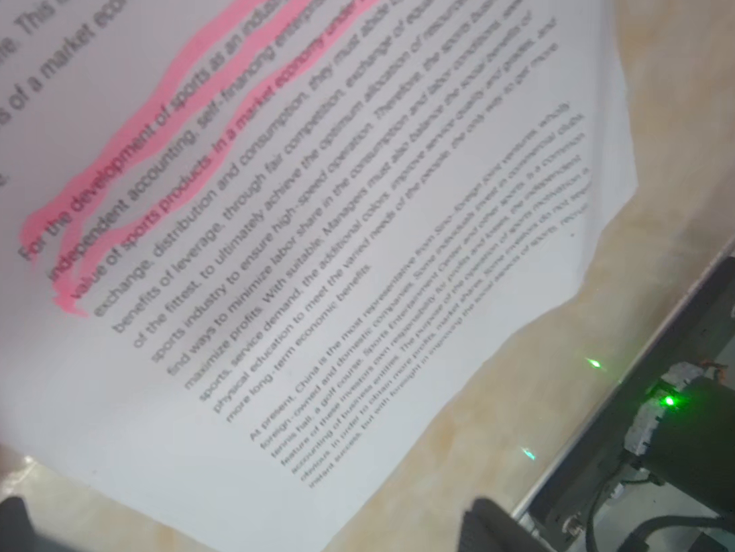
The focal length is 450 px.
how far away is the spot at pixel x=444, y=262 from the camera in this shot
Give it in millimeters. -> That's 161 millimeters.
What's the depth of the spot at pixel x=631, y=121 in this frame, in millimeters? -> Estimated at 208 millimeters.
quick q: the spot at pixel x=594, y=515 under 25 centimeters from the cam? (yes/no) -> no
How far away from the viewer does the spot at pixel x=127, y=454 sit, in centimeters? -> Somewhere near 10.3 centimeters.
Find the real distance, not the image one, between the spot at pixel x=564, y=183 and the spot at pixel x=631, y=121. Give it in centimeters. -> Roughly 4.2 centimeters.
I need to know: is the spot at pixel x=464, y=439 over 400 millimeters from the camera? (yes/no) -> no
